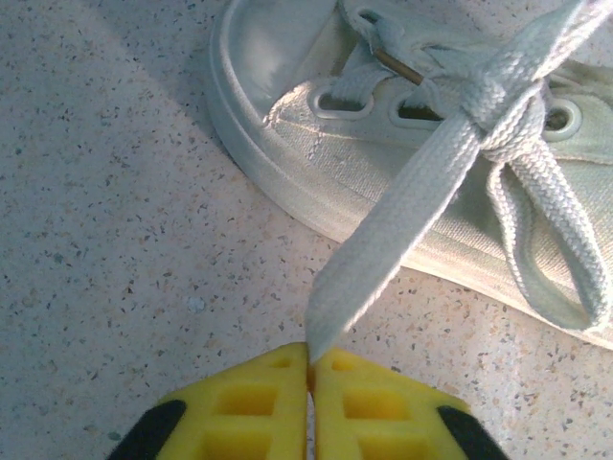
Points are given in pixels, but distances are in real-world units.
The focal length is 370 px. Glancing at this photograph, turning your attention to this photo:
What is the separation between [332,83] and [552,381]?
157mm

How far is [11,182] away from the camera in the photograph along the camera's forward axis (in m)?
0.187

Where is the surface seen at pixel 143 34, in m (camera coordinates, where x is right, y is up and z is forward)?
(-0.091, 0.109, 0.207)

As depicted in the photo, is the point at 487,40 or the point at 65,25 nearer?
the point at 487,40

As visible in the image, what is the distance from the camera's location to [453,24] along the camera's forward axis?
206mm

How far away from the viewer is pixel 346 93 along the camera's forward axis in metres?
0.136

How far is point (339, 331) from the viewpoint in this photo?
0.263 feet

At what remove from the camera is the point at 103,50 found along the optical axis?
20.5cm

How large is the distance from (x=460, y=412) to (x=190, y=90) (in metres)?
0.193

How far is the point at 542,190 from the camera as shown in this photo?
0.101 meters

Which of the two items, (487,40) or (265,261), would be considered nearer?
(487,40)

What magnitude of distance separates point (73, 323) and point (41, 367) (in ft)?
0.074

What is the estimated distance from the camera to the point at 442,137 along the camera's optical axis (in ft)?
0.309

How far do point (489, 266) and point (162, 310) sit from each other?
140mm

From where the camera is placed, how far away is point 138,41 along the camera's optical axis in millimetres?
206

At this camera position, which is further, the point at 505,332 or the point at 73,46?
the point at 73,46

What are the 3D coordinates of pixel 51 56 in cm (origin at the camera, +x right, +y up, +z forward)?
(-14.1, 9.6, 20.4)
